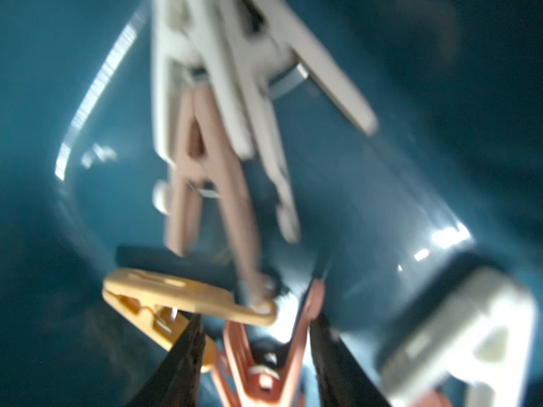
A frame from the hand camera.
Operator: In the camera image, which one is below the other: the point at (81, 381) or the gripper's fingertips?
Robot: The point at (81, 381).
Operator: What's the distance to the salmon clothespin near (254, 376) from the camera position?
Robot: 95 mm.
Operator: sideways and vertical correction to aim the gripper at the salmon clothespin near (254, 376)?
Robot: 1 mm to the right, 16 mm down.
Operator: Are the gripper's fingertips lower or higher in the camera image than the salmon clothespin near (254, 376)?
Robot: Higher.
